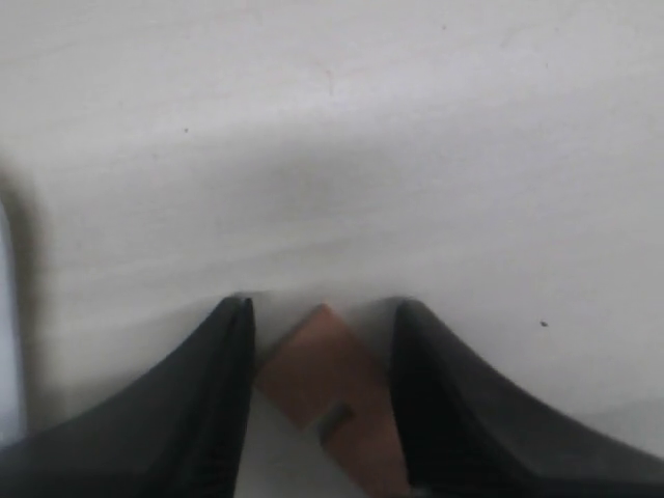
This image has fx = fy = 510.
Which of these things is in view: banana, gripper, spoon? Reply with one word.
Gripper

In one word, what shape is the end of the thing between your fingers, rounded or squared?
Squared

How far is the spot at 326,368 from me, looking through this camera? Tell me briefly.
Roughly 12.2 cm.

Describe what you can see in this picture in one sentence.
A reddish-brown piece with a dark notch or hole lies between two dark gripper fingers over a pale, faintly streaked surface, with the edge of a whitish object at the left.

